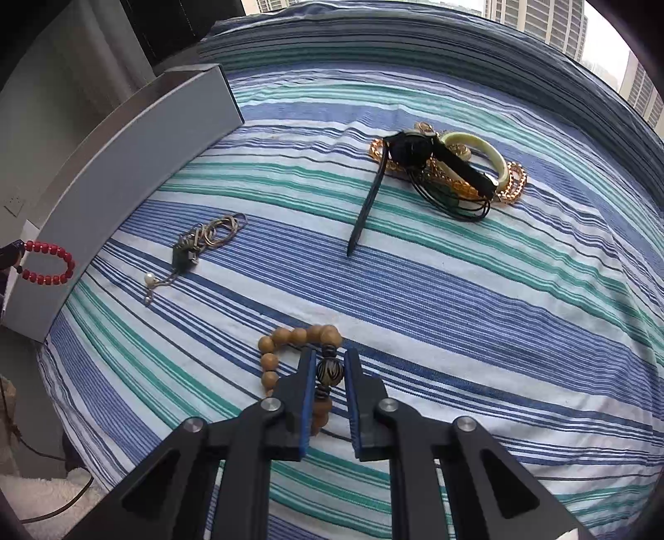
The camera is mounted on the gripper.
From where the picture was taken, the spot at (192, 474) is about 5 cm away.
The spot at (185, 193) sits 25 cm from the camera.
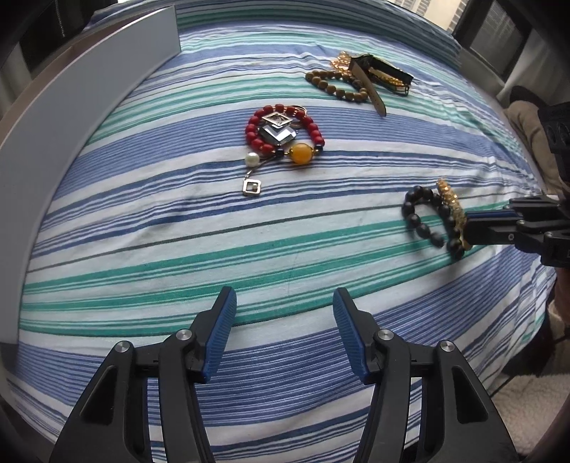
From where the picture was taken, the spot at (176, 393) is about 5 cm away.
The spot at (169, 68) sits 22 cm from the camera.
